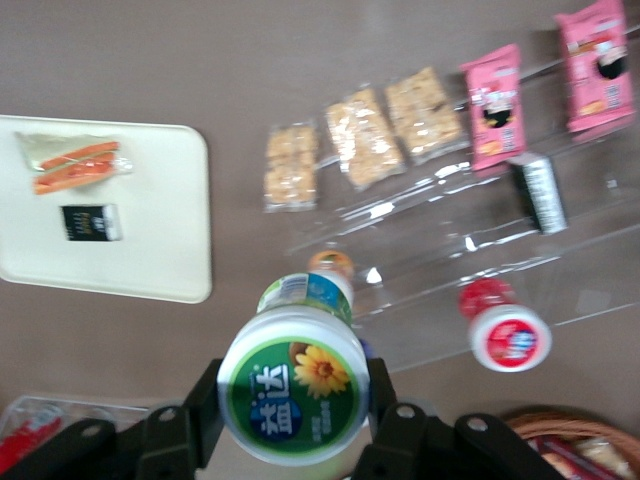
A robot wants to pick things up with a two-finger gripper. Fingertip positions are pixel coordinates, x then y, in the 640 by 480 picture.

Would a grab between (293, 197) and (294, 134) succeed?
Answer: No

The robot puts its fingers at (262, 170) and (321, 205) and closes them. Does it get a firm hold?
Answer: Yes

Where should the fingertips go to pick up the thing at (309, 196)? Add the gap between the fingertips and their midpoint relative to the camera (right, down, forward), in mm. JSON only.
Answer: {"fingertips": [[263, 167], [324, 166]], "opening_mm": 81, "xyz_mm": [-40, -96, 501]}

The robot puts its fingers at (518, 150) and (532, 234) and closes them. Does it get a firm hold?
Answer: Yes

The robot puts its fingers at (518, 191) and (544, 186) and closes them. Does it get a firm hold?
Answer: No

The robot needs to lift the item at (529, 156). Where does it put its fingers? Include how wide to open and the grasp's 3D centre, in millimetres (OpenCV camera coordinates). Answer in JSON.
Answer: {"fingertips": [[502, 193], [561, 184]], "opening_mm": 57, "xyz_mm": [209, -52, 388]}

